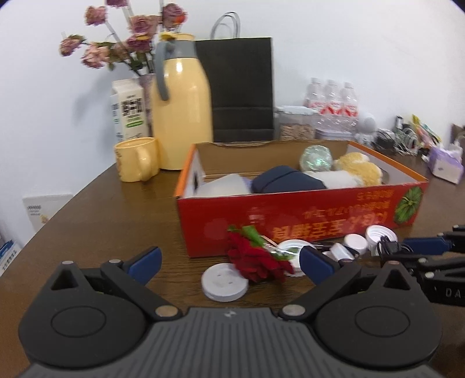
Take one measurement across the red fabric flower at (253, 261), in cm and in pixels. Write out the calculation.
True size ≈ 5.6 cm
Endpoints: (229, 248), (285, 280)
Size in the image = √((285 − 229)² + (280 − 248)²) = 64 px
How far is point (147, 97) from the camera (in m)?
0.50
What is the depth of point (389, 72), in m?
0.59
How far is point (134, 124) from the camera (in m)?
0.51
